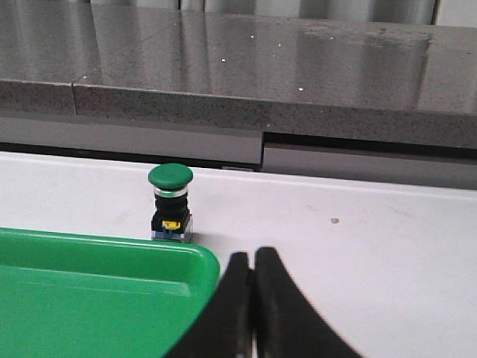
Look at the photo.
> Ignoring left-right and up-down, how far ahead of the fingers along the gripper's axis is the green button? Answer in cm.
25.5 centimetres
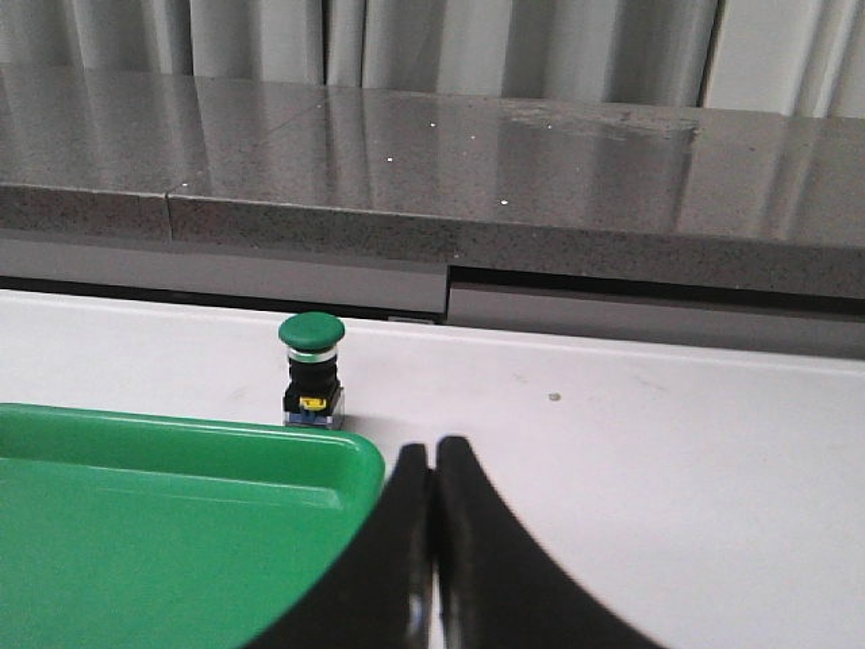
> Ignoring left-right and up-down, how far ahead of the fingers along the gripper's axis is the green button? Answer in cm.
25.5 centimetres
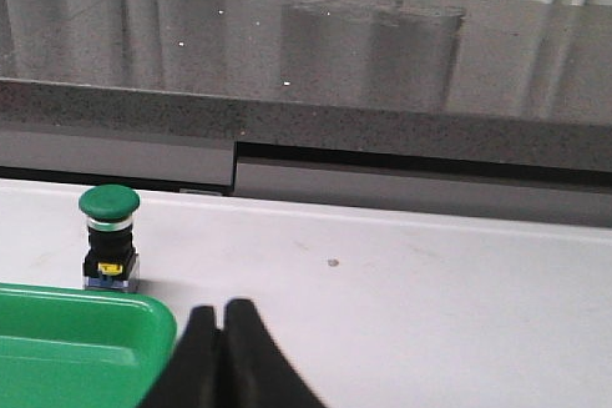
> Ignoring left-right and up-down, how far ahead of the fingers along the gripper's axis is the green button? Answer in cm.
25.5 centimetres
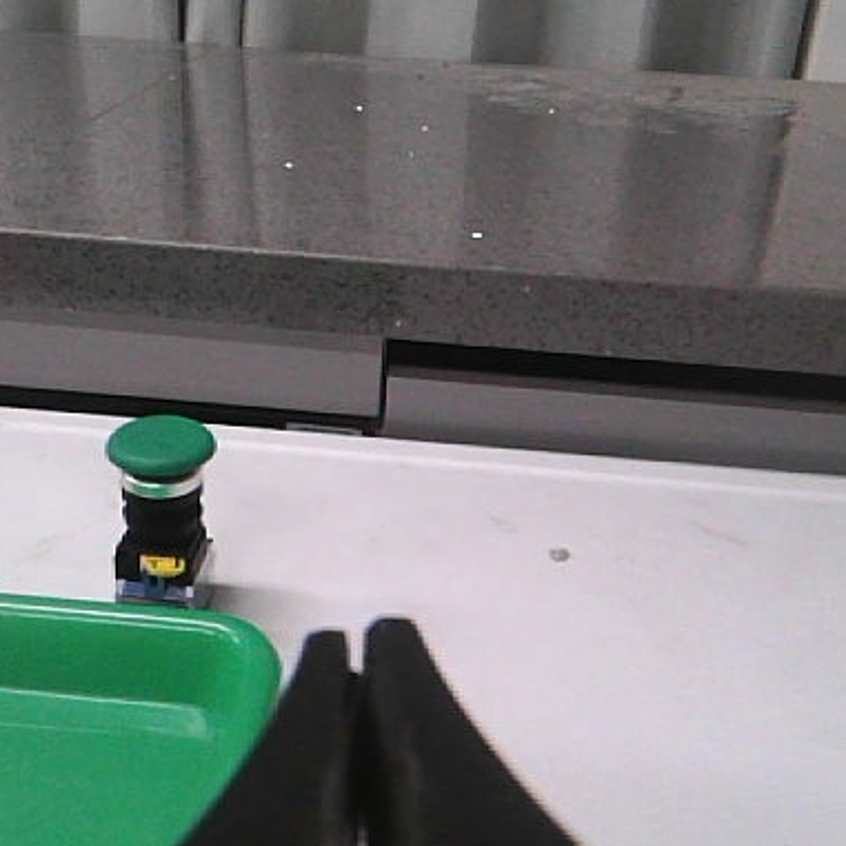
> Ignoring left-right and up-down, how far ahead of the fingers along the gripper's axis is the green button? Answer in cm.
25.4 centimetres
